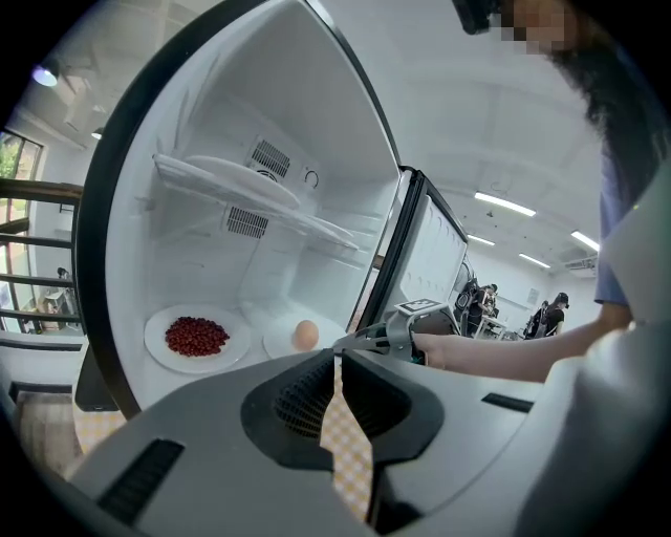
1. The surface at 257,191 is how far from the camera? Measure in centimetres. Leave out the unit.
13.4
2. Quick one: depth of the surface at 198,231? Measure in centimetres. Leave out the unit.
22.3
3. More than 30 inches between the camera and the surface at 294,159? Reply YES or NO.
NO
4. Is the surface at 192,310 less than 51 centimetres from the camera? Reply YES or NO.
YES
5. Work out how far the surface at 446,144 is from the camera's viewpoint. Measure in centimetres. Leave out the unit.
214.2
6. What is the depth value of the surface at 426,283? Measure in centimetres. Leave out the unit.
43.4
